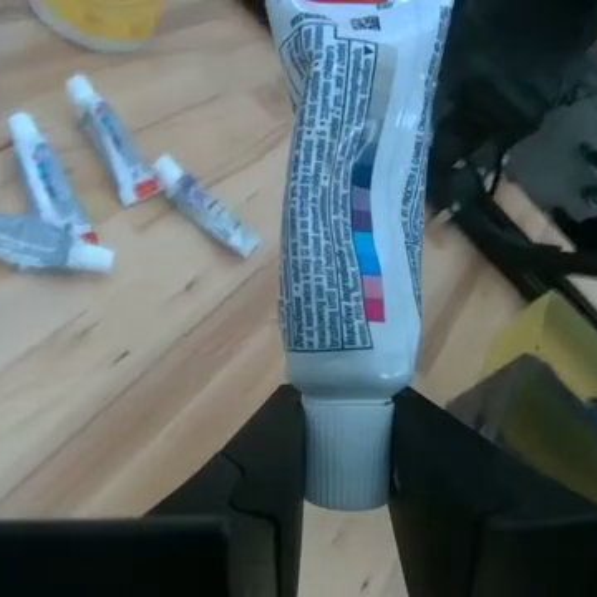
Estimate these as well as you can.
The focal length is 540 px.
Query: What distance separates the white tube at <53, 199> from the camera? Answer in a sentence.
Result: The depth of the white tube at <53, 199> is 35.2cm.
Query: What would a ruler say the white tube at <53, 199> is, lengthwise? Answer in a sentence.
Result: The estimated length of the white tube at <53, 199> is 8.7cm.
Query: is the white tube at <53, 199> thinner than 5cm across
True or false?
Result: True
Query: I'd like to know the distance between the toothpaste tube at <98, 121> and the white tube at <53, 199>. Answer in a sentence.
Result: From the toothpaste tube at <98, 121> to the white tube at <53, 199> it is 7.5cm.
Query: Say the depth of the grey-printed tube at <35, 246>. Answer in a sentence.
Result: The camera sees the grey-printed tube at <35, 246> at a depth of 32.6cm.
